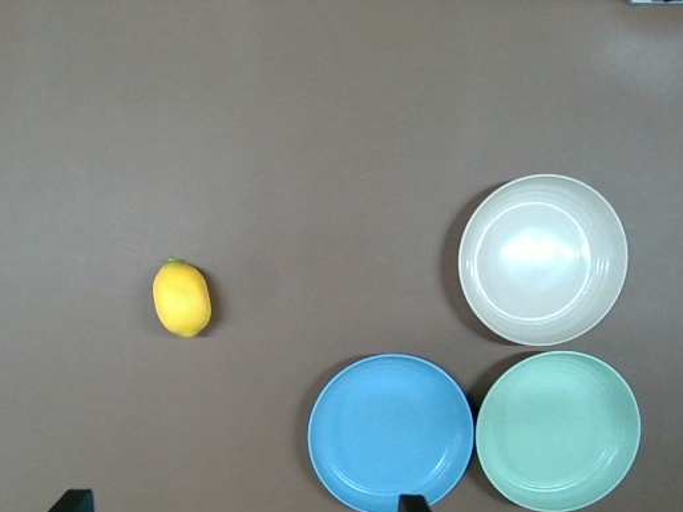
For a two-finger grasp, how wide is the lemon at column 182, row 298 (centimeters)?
Around 6.0 cm
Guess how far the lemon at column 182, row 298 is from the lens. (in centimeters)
Around 56.5 cm
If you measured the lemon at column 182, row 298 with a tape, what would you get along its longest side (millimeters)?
Around 84 mm
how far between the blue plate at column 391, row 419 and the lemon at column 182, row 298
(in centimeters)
Around 29.0 cm
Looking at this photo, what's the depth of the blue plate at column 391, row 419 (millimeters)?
Around 631 mm
